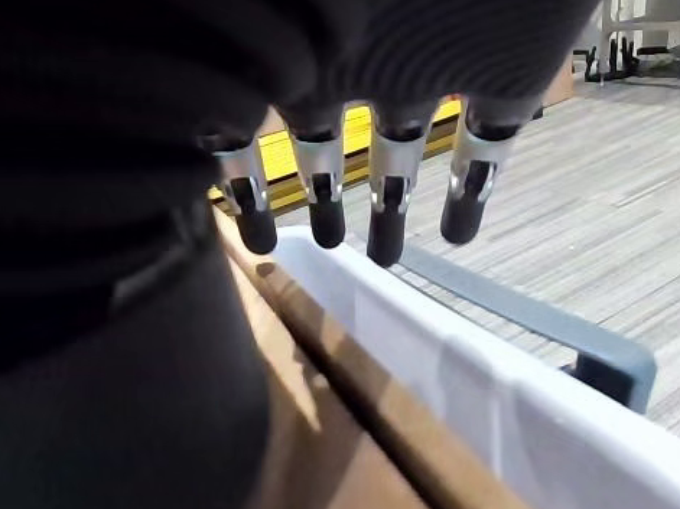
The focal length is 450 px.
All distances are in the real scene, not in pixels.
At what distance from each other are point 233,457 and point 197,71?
0.08m

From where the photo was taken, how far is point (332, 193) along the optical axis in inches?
5.38

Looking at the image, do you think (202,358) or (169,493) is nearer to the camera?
(202,358)

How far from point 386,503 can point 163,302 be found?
0.05m

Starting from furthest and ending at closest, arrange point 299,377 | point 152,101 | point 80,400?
point 299,377, point 152,101, point 80,400

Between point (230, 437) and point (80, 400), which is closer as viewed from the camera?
point (80, 400)

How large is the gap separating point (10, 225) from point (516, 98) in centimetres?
9.4

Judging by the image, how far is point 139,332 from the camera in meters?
0.06

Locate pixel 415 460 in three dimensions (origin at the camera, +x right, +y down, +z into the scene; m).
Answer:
(0.013, 0.036, 0.076)

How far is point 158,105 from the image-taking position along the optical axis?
3.06 inches

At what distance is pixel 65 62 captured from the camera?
0.07 meters

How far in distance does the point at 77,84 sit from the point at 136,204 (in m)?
0.03

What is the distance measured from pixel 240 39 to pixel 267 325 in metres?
0.11

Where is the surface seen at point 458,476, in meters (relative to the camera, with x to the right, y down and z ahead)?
(0.020, 0.037, 0.073)

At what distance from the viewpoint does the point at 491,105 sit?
0.10m

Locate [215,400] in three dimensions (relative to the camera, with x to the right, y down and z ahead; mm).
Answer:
(-21, 25, 74)

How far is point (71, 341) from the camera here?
0.181 feet

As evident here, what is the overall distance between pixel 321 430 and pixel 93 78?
8.8 cm

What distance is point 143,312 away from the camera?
60mm

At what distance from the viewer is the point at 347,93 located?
8.4cm

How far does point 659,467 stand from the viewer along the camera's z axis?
112mm

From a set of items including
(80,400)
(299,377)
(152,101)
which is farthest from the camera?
(299,377)

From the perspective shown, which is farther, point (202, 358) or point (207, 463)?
point (207, 463)
